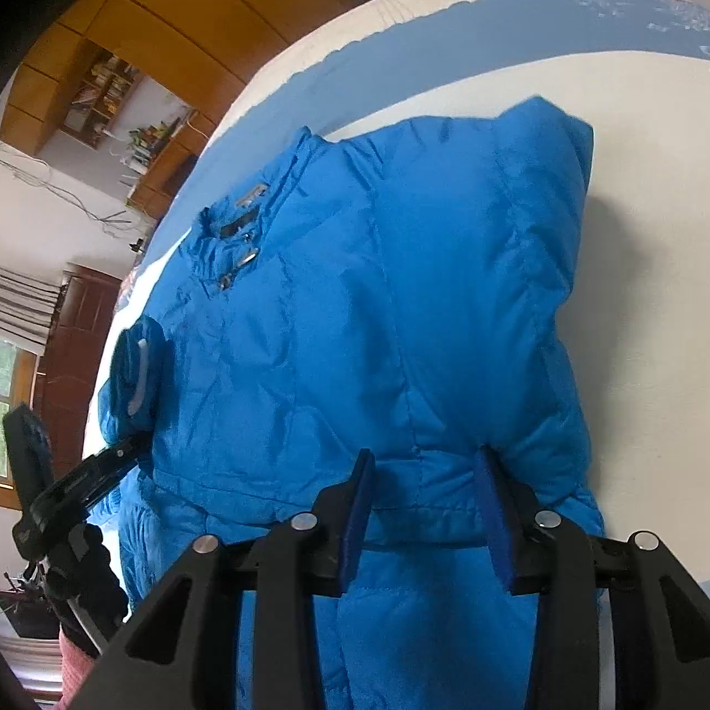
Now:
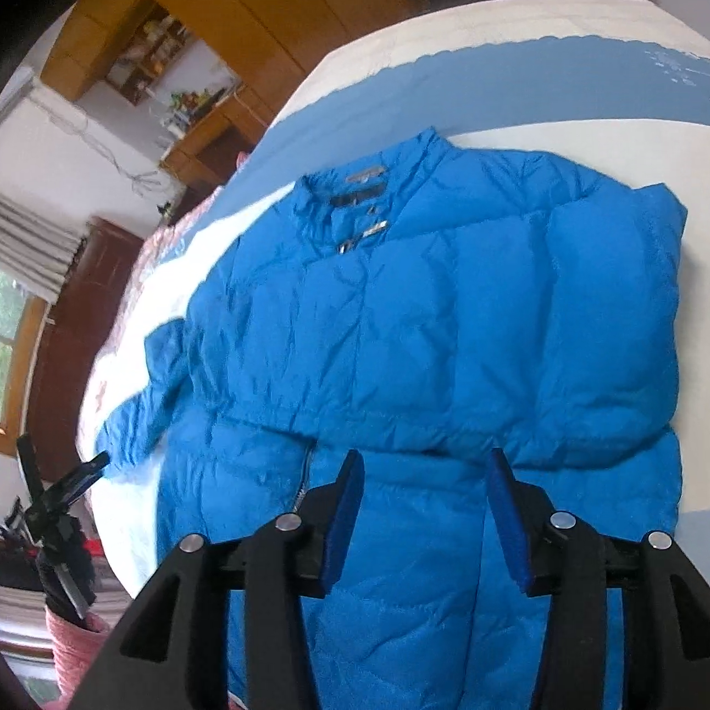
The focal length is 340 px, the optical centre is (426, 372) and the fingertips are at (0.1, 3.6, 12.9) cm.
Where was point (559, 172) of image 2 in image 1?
[419, 135]
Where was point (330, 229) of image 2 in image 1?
[214, 266]
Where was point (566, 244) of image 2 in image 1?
[408, 214]
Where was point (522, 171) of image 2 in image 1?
[385, 149]
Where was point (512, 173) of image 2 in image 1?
[374, 155]
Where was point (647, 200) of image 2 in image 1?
[506, 127]
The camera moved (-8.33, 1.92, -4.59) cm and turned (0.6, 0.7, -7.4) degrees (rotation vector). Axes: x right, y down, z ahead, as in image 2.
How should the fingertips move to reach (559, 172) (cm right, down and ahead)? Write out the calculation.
In image 1: (419, 135)
Lens distortion: too large to triangulate
Estimated depth ≈ 21.0 cm
Right of the camera ≈ 10.1 cm
Down from the camera ≈ -15.2 cm
From the fingertips = (right, down, depth) − fingertips = (10.1, -15.2, 21.0) − (0.1, 3.6, 12.9) = (10.0, -18.8, 8.1) cm
Between the fingers? no
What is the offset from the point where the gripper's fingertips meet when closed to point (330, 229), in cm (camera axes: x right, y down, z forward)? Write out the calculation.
In image 1: (214, 266)
Lens distortion: too large to triangulate
Estimated depth ≈ 28.5 cm
Right of the camera ≈ -8.9 cm
Down from the camera ≈ -13.2 cm
From the fingertips = (right, down, depth) − fingertips = (-8.9, -13.2, 28.5) − (0.1, 3.6, 12.9) = (-9.0, -16.8, 15.6) cm
Between the fingers? no
